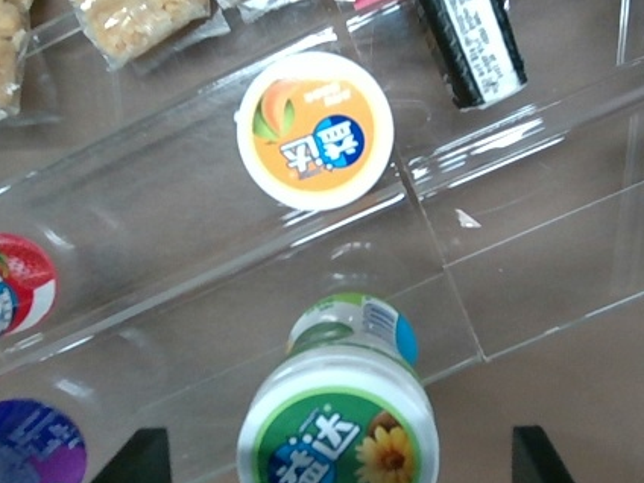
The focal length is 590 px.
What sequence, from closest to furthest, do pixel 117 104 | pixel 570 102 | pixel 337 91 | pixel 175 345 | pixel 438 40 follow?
1. pixel 337 91
2. pixel 438 40
3. pixel 570 102
4. pixel 117 104
5. pixel 175 345

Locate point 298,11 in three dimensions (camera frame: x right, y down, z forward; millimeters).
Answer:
(-14, -139, 354)

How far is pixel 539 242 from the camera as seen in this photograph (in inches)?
14.48

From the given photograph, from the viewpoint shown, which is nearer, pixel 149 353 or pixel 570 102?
pixel 570 102

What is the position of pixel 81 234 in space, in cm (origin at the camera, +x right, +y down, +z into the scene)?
(-15.5, -0.5, 39.7)

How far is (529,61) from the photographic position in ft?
1.14

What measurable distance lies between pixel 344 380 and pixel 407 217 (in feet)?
0.76

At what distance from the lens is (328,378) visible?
0.15m

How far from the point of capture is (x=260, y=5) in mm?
350

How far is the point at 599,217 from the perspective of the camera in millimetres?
361

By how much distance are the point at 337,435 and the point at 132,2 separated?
267 mm

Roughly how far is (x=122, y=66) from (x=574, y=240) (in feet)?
0.96

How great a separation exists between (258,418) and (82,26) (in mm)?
270

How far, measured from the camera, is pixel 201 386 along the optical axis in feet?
1.34

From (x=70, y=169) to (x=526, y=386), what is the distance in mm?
332

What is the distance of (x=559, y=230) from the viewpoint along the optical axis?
0.36m

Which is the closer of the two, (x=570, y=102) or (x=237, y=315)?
(x=570, y=102)

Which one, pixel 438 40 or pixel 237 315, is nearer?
pixel 438 40

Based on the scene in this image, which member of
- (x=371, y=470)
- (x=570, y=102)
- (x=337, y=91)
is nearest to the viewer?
(x=371, y=470)

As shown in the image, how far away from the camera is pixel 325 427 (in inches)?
6.13

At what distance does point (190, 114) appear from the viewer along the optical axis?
1.229ft

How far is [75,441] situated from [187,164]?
0.19 metres

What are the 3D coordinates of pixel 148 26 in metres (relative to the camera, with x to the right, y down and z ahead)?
(-0.093, -0.116, 0.323)
